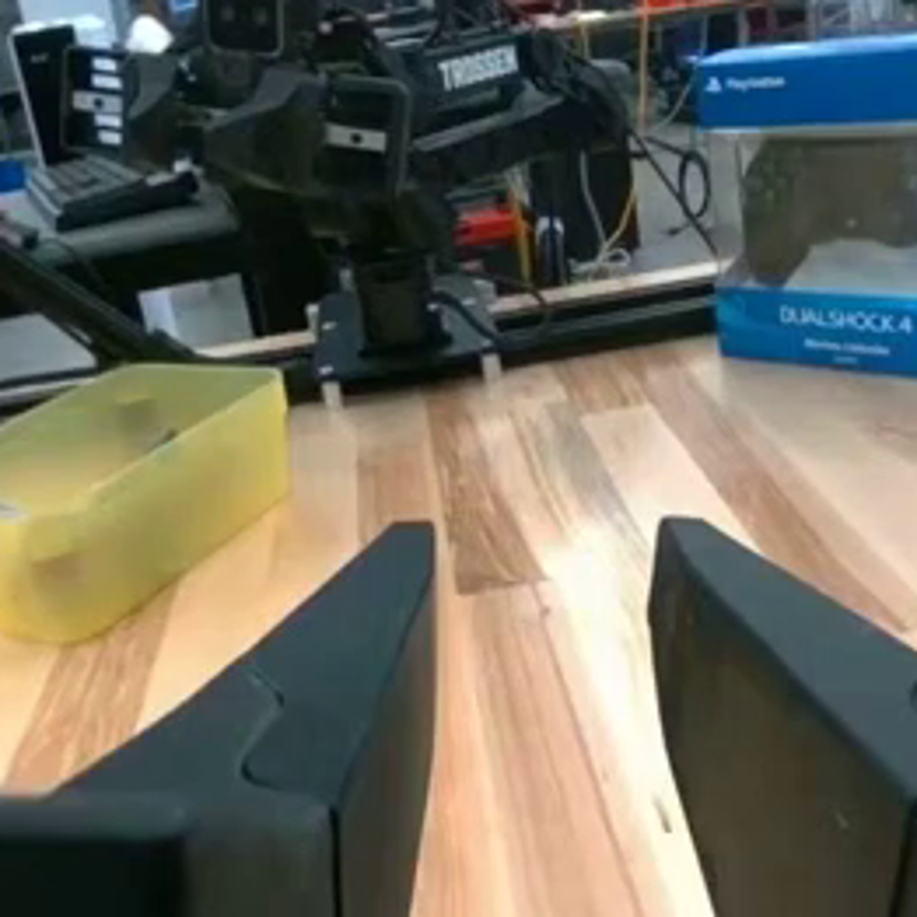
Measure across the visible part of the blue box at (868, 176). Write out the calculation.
Real span: about 18.1 cm
Opposite edges: (868, 40), (868, 369)
Span in pixels = 369 - 40 = 329 px
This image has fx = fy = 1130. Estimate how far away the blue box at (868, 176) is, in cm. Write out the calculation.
Distance from the camera = focal length * real span / span in pixels = 1130 * 18.1 / 329 = 62.2 cm
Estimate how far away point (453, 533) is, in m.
0.535
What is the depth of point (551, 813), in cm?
34.6
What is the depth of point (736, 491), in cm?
53.3
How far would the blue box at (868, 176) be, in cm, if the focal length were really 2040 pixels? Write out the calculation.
Distance from the camera = focal length * real span / span in pixels = 2040 * 18.1 / 329 = 112.2 cm
